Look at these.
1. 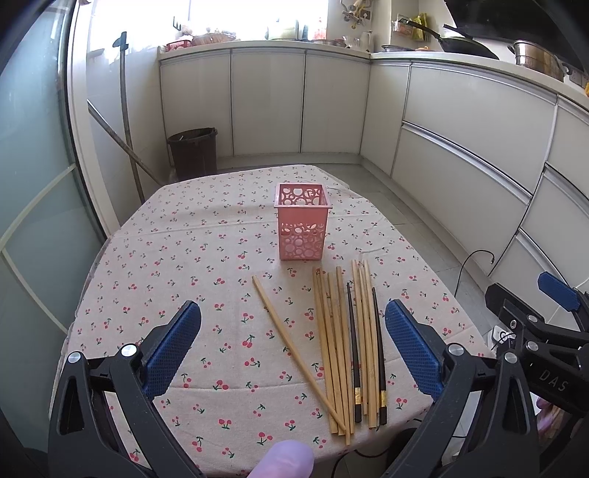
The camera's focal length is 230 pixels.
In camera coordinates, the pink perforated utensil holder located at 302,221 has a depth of 12.4 inches.
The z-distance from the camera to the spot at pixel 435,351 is 2.5 inches.
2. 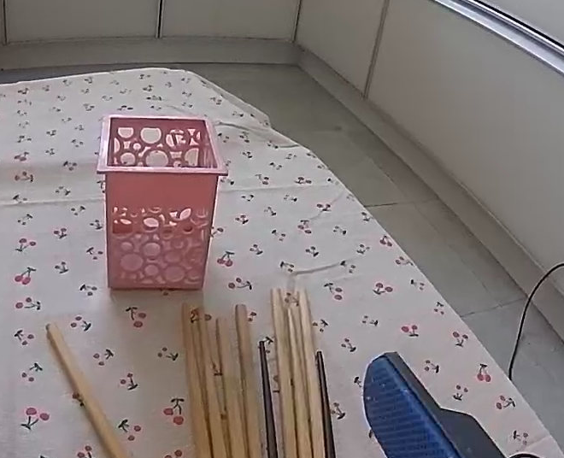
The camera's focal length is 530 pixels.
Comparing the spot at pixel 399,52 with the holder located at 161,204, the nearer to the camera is the holder located at 161,204.
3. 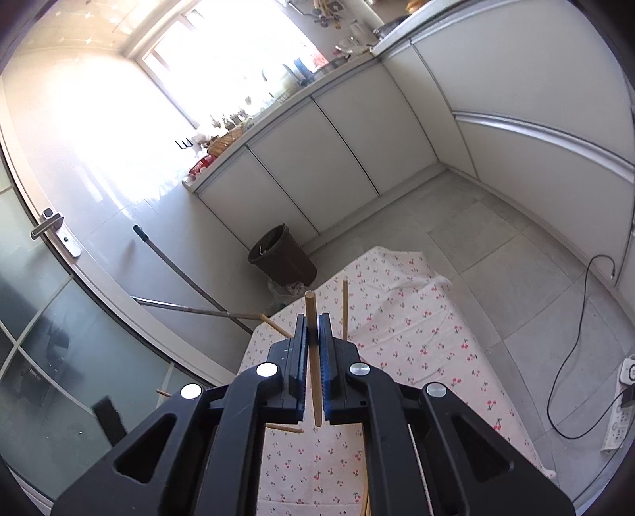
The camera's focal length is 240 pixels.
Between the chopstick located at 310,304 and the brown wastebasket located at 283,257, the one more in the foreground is the chopstick.
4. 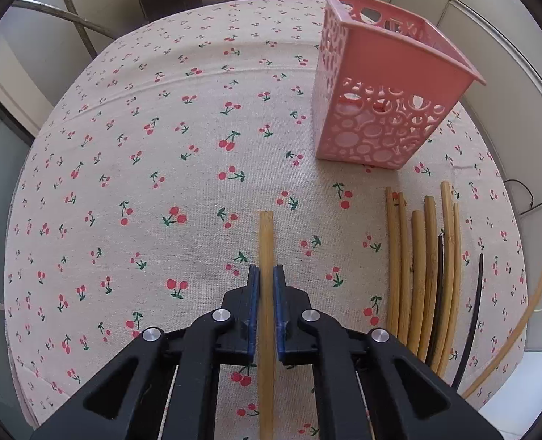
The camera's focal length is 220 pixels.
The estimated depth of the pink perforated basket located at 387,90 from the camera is 3.2 inches.
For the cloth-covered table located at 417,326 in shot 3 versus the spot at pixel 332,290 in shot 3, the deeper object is the spot at pixel 332,290 in shot 3.
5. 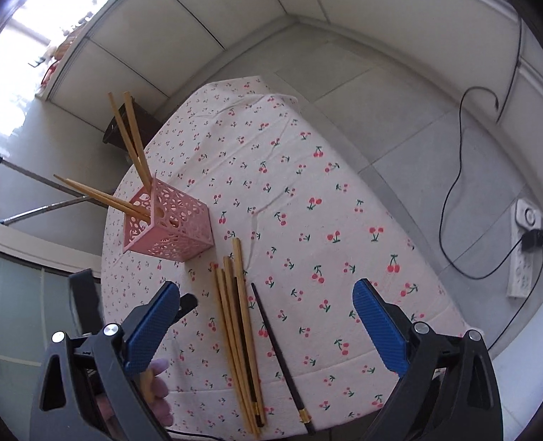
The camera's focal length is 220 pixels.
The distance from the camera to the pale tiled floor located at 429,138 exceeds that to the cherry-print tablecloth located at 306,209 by 7.1 inches.
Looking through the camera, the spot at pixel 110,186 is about 32.2 inches away.
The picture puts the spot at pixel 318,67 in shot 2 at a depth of 56.9 inches.
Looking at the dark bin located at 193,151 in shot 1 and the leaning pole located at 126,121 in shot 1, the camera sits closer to the leaning pole.
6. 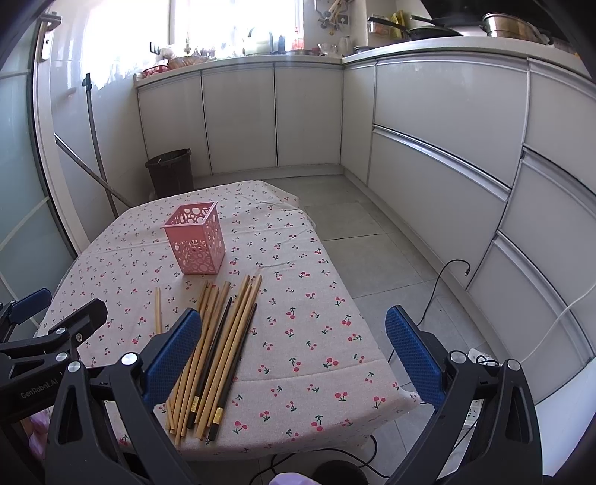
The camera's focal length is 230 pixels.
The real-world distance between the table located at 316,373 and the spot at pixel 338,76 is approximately 55.6 inches.
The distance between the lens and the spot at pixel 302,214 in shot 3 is 52.0 inches.
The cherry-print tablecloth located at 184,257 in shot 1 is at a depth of 14.0 inches.
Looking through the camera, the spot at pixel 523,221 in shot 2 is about 33.3 inches away.
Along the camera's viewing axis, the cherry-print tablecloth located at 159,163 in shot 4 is 5.8 inches out.
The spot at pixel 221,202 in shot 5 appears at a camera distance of 11.9 inches.
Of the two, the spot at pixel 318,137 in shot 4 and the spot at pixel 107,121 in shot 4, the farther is the spot at pixel 107,121 in shot 4.
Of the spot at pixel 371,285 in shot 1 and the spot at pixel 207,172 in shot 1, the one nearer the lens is the spot at pixel 371,285 in shot 1.
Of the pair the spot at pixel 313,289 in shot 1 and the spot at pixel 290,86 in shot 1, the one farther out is the spot at pixel 290,86 in shot 1.
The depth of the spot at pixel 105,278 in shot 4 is 4.7 inches.
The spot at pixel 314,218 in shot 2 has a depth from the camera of 18.7 inches.
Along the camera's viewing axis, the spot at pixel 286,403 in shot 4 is 4.0 inches out.
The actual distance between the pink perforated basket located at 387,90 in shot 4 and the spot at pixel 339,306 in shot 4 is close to 4.7 inches.
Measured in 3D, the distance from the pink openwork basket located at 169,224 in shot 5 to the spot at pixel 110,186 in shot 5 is 35.1 inches.
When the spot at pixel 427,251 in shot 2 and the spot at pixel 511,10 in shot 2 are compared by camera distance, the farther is the spot at pixel 427,251 in shot 2.
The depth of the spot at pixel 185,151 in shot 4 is 5.9 inches.
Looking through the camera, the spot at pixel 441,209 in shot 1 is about 30.7 inches away.
